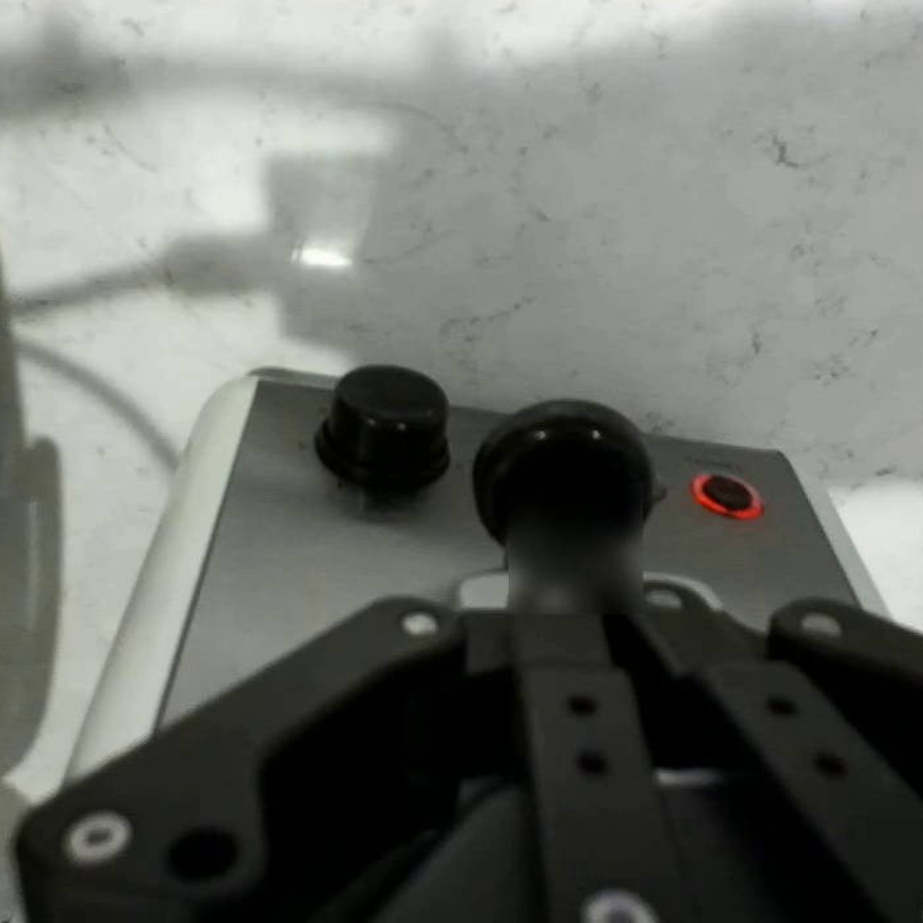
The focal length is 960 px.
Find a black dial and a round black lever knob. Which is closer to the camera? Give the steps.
Black dial: at (387, 420), depth ~ 19.3 cm
Round black lever knob: at (565, 441), depth ~ 16.3 cm
Compare the depths: 16.3 < 19.3
Answer: round black lever knob
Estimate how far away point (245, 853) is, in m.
0.086
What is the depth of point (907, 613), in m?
0.297
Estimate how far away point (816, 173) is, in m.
0.219
